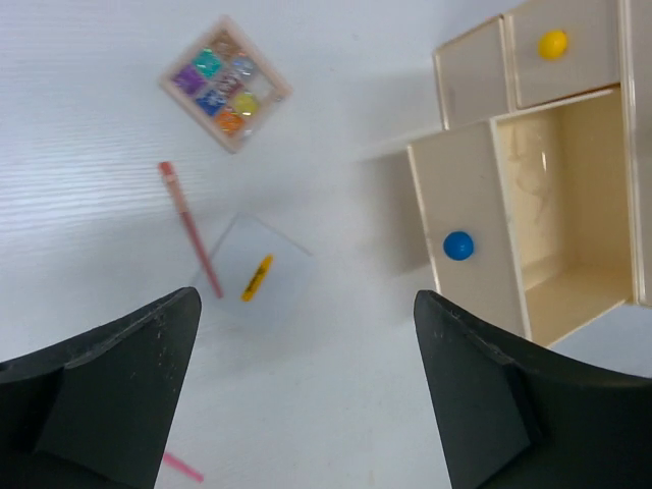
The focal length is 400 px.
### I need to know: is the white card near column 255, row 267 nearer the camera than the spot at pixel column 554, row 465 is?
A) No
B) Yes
A)

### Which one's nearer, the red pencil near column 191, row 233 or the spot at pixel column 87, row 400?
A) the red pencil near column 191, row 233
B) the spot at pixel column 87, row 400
B)

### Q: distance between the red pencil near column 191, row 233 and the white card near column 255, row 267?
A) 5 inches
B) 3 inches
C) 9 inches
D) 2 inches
D)

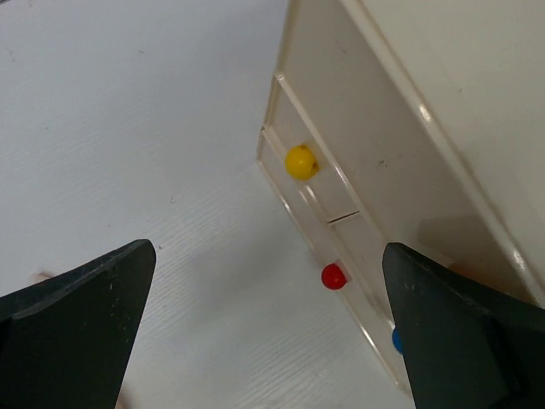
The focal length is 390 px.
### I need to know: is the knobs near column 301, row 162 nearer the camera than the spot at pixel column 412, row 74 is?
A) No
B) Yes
A)

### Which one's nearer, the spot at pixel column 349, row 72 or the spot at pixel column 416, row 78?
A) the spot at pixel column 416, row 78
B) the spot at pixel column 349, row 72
A)

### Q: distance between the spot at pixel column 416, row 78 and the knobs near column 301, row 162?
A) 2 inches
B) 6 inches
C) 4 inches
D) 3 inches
C)

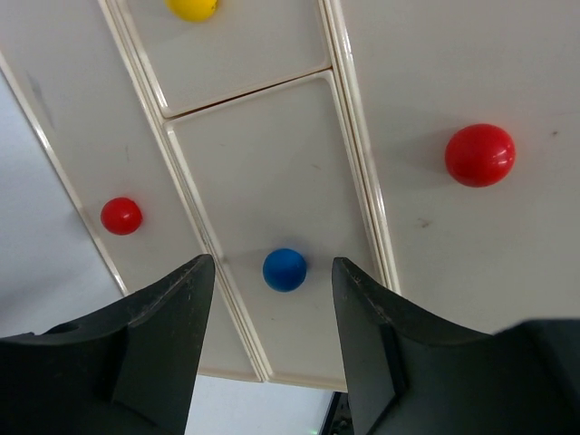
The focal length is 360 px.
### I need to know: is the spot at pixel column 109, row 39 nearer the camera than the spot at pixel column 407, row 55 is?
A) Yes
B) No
B)

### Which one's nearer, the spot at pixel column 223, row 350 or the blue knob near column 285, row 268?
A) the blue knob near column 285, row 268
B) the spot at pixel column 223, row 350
A)

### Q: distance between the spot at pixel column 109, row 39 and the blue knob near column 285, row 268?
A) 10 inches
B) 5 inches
B)

